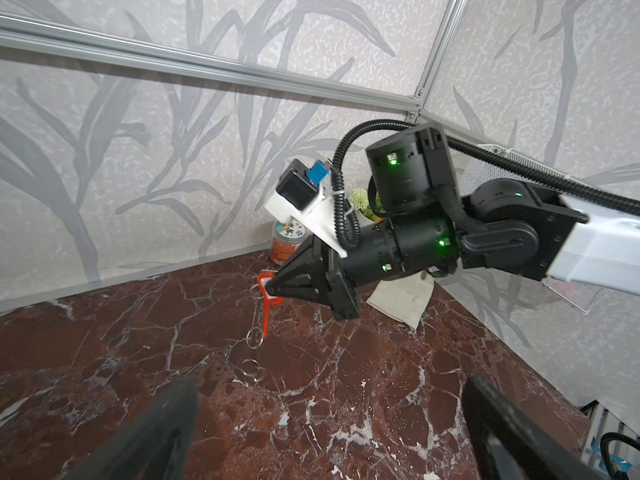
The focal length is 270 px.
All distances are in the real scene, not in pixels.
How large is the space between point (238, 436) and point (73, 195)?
1.480 feet

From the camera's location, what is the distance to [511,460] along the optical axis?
0.071 m

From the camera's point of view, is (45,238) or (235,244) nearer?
(45,238)

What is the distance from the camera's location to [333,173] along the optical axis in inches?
9.71

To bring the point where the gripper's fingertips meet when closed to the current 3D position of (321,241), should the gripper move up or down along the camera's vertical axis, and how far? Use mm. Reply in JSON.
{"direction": "up", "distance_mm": 49}

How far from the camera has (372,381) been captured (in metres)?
0.510

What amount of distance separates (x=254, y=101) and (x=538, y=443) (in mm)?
602

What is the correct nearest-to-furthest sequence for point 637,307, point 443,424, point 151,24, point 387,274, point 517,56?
point 387,274, point 151,24, point 443,424, point 637,307, point 517,56

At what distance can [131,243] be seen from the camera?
0.565 m

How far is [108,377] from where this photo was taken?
0.422 metres

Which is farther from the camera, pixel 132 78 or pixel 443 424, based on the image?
pixel 443 424

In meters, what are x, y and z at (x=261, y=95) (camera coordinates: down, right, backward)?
(-0.274, -0.117, -0.548)

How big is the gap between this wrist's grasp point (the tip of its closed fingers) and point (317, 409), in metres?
0.416

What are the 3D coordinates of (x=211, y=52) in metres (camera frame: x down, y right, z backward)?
(-0.295, -0.181, -0.460)

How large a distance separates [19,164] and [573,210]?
674mm

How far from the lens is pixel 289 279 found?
30.5cm

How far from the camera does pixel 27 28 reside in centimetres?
32.9

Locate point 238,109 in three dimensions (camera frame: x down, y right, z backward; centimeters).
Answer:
(-24.1, -16.0, -53.9)

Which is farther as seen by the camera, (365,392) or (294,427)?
(365,392)

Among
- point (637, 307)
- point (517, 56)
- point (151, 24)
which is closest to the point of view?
point (151, 24)

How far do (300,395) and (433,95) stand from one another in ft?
2.604

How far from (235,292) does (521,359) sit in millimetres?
693

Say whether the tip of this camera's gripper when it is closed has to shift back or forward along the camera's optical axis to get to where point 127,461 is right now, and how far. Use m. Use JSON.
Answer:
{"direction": "back", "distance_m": 0.028}

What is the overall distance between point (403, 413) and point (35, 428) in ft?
1.745

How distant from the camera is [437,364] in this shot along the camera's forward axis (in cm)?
56.9

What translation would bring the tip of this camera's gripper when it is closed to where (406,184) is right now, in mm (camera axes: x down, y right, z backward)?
(-97, 74, -142)

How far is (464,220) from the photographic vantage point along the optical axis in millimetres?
224
